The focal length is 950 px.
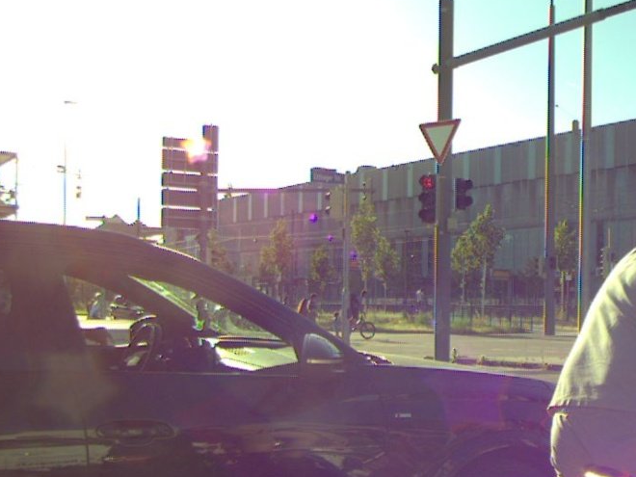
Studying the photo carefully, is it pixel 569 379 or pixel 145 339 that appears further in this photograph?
pixel 145 339

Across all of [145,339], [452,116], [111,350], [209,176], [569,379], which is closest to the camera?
[569,379]

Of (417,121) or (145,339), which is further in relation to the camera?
(417,121)

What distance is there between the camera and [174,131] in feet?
110

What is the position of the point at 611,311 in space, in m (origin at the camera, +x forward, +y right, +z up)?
(2.50, 0.80, -0.19)

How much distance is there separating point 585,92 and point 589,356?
18.2 meters

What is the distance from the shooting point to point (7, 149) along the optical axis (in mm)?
50690

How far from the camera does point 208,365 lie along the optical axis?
405 centimetres

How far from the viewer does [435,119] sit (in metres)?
16.3

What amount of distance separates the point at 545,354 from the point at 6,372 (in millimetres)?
1732

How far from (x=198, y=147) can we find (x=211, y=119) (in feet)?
3.74

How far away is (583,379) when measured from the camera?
8.03ft

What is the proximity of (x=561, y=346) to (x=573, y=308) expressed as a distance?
0.15 meters

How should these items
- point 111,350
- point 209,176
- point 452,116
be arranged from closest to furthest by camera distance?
1. point 111,350
2. point 452,116
3. point 209,176

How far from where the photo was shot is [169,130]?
3349cm

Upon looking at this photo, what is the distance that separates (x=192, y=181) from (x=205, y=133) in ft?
5.73

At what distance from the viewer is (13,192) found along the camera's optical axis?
4913cm

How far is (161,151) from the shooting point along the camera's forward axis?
3334 cm

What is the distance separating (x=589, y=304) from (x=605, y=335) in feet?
0.45

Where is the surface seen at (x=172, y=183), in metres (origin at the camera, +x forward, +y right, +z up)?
(33.43, -4.94, 1.78)

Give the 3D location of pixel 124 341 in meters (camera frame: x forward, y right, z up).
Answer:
(4.84, -0.96, -0.50)

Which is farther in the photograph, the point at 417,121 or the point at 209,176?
the point at 209,176

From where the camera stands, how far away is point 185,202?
3346cm
